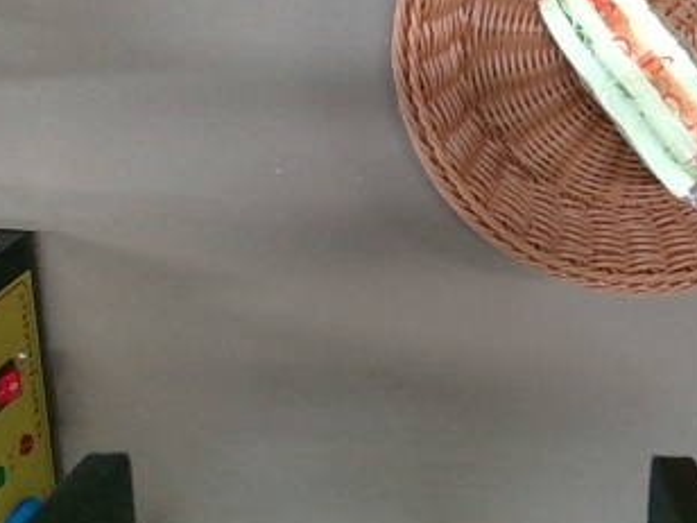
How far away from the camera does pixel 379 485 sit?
2.179 feet

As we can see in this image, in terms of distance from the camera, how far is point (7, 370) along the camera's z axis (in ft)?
1.973

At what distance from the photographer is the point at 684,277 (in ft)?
1.666

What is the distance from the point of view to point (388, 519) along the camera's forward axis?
674mm

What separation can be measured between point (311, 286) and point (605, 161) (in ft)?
0.706

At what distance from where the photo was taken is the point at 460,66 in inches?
20.40

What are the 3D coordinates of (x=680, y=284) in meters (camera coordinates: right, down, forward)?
(0.199, 0.014, 0.509)

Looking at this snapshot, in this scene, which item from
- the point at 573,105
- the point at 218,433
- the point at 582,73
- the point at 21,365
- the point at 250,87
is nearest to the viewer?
the point at 582,73

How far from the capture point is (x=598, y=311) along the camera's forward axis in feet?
1.910

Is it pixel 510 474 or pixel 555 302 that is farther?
pixel 510 474

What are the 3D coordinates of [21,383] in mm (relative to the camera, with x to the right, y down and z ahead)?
(-212, 79, 619)

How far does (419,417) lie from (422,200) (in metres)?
0.164

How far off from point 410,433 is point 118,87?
0.310m

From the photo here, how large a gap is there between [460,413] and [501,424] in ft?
0.099

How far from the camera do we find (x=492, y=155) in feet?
1.748

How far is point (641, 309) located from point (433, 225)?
152mm

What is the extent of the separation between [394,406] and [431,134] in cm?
22.2

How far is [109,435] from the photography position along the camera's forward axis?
2.241ft

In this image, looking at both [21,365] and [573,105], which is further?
[21,365]

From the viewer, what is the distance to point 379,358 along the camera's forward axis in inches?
24.53

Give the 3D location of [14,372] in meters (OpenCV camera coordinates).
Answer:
(-0.213, 0.070, 0.608)

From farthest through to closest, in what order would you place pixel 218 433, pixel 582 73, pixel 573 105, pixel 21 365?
pixel 218 433 > pixel 21 365 > pixel 573 105 > pixel 582 73

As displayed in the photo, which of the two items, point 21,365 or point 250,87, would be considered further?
point 21,365
